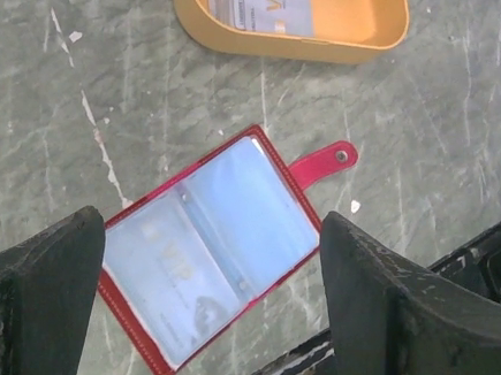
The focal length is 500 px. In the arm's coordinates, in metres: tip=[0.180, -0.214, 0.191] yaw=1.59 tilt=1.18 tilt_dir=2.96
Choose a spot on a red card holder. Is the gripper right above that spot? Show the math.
Red card holder: at (332, 159)
Going straight down, the gripper lands at: (95, 252)
Error right in the picture ~ 0.172 m
Error up in the picture ~ 0.078 m
Picture right, in the arm's axes = (cos(yaw), sin(yaw)) = (cos(1.59), sin(1.59)) = (-0.019, 1.000)
Picture up, in the arm's axes = (-sin(yaw), cos(yaw)) = (-1.000, -0.019)
Move = error right * picture right + error up * picture up = 0.172 * (-0.019, 1.000) + 0.078 * (-1.000, -0.019) = (-0.081, 0.171) m
Target = tip + move = (0.180, -0.214) + (-0.081, 0.171) = (0.099, -0.043) m
Distance to move = sqrt((-0.081)**2 + 0.171**2) = 0.189 m
Lined up (within 0.02 m)? 0.189 >= 0.02, so no
